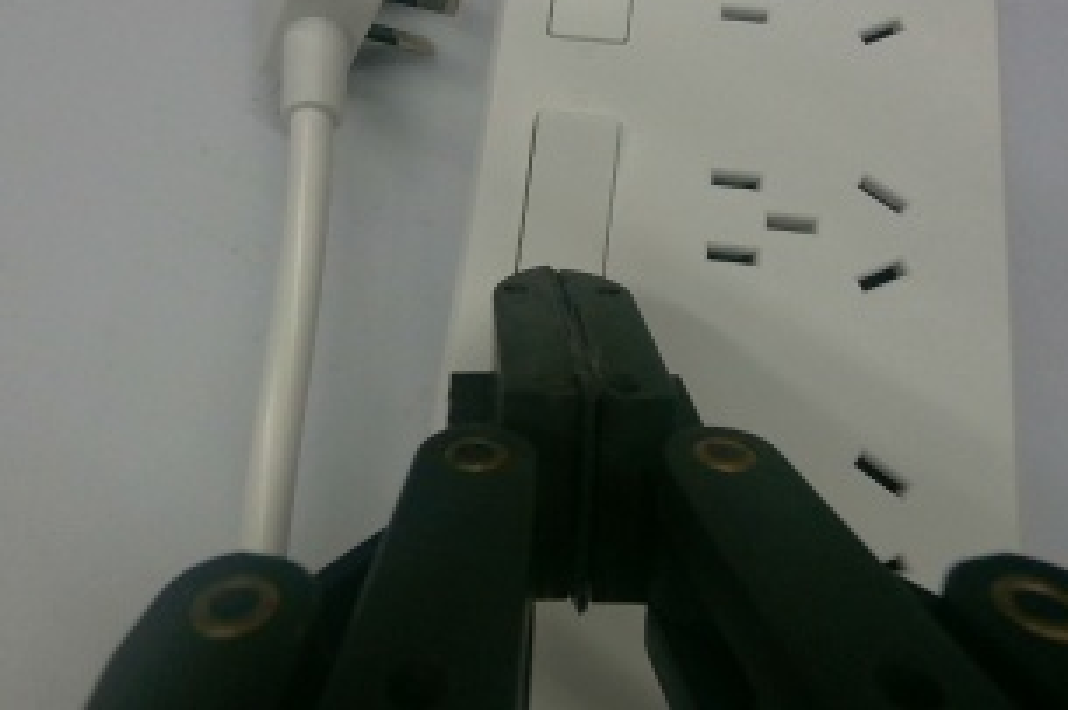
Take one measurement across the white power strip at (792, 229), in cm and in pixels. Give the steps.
Physical span ≈ 8.3 cm
Edge pixels: (470, 229), (1003, 229)
Apparent span = 1003 - 470 = 533 px
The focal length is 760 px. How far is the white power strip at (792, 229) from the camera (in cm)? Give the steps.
Distance from the camera = focal length * physical span / apparent span = 760 * 8.3 / 533 = 11.8 cm
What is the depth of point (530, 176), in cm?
12.1
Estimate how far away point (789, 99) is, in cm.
12.4
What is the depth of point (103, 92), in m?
0.157
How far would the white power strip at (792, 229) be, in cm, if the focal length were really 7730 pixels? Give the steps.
Distance from the camera = focal length * physical span / apparent span = 7730 * 8.3 / 533 = 120.4 cm
